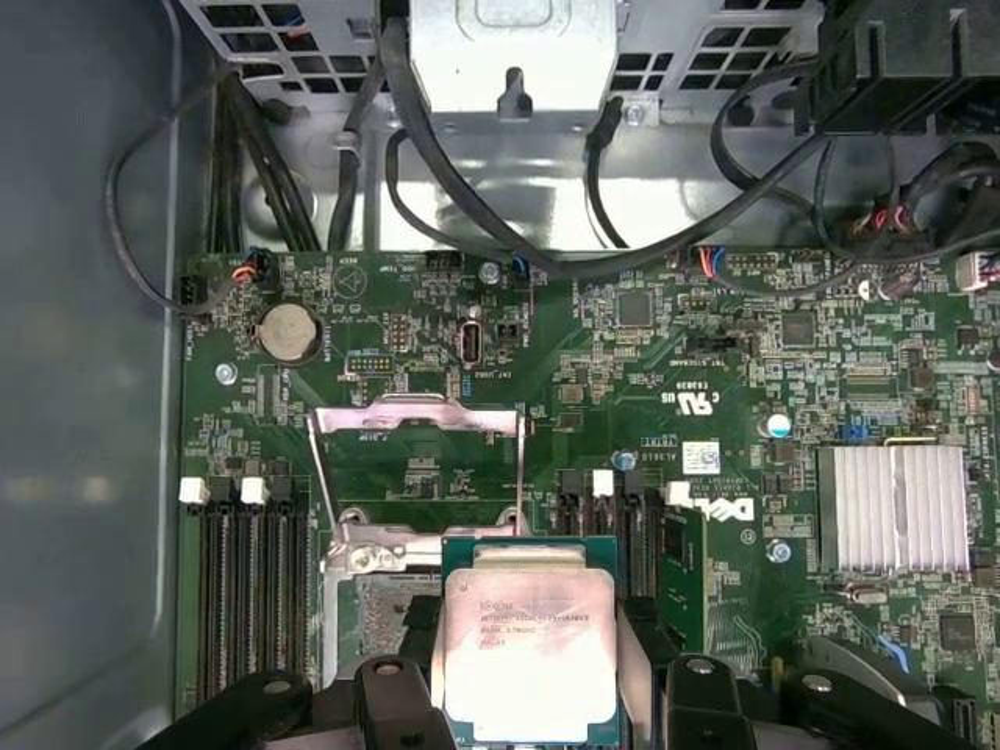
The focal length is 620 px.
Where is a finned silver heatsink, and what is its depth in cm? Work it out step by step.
Position in the image: (891, 499)
Opposite edges: (891, 445), (894, 570)
Apparent span = √((894 − 891)² + (570 − 445)²) = 125 px
Real span ≈ 4.1 cm
Distance = focal length × real span / apparent span = 620 × 4.1 / 125 = 20.3 cm
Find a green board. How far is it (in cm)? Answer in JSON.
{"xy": [653, 366], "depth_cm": 22.0}
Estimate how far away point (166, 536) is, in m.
0.212
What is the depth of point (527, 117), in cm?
14.6
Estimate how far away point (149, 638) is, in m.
0.204
